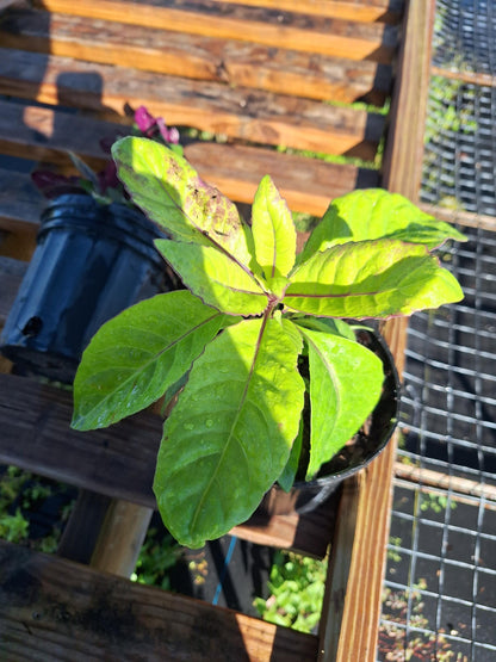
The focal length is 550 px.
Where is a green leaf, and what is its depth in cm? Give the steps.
Pixel: (230, 430)
Opposite edges: (183, 542), (276, 320)
Apparent span = √((276 - 183)² + (542 - 320)²) = 241 px
True span ≈ 14.3 cm
Distance = focal length × true span / apparent span = 550 × 14.3 / 241 = 32.6 cm
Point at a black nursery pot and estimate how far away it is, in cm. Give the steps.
Pixel: (351, 452)
Opposite edges: (296, 512), (396, 371)
Apparent span = √((396 - 296)² + (512 - 371)²) = 173 px
True span ≈ 14.2 cm
Distance = focal length × true span / apparent span = 550 × 14.2 / 173 = 45.1 cm
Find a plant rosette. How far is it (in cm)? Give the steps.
Pixel: (254, 334)
Opposite edges: (154, 488), (358, 191)
Apparent span = √((358 - 154)² + (488 - 191)²) = 360 px
True span ≈ 23.7 cm
Distance = focal length × true span / apparent span = 550 × 23.7 / 360 = 36.2 cm
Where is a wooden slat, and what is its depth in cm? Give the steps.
Pixel: (284, 172)
Opposite edges: (186, 155), (377, 184)
Apparent span = √((377 - 186)² + (184 - 155)²) = 193 px
True span ≈ 23.5 cm
Distance = focal length × true span / apparent span = 550 × 23.5 / 193 = 67.0 cm
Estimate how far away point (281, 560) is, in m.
0.89
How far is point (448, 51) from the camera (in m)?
0.83
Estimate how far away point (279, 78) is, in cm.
74.7
